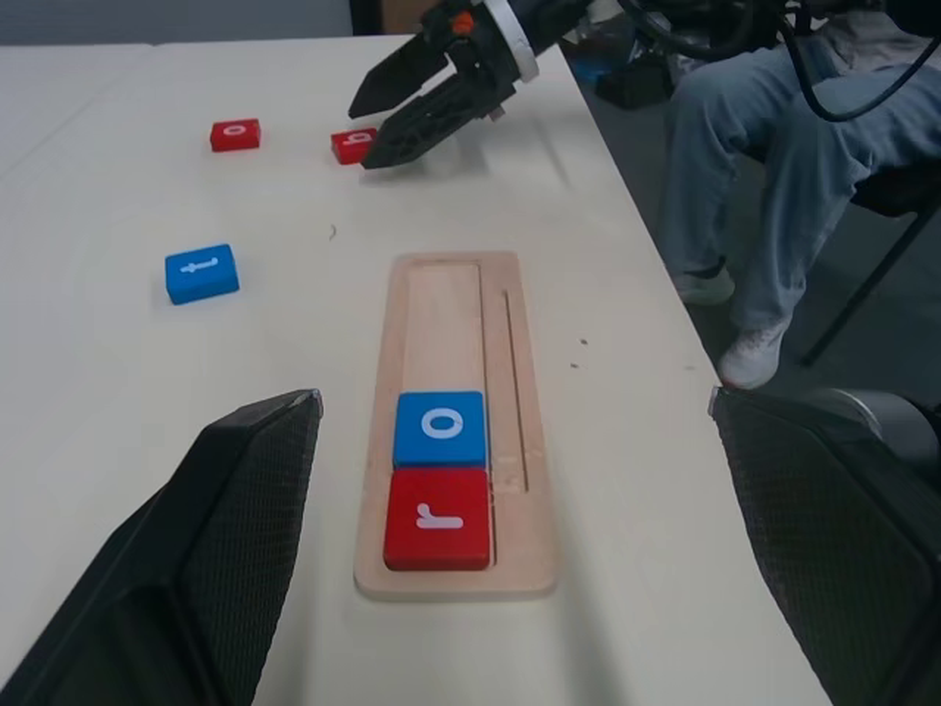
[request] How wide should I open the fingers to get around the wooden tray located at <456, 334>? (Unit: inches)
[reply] 2.4in
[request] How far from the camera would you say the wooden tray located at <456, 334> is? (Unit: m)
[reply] 0.247m
